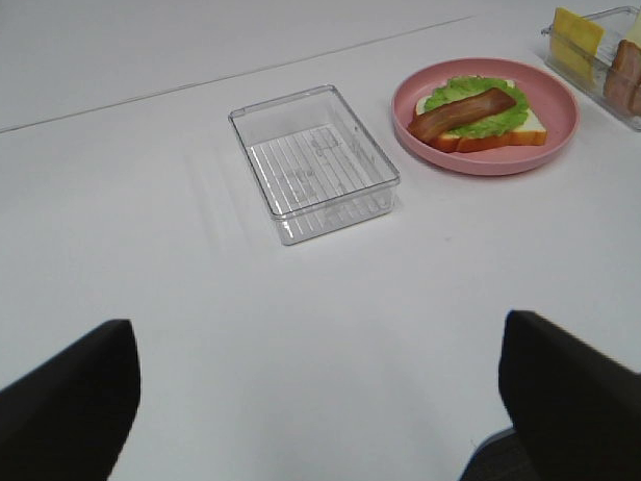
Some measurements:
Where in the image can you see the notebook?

No notebook in view

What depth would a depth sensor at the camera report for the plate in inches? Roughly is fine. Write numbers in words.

Twenty-three inches

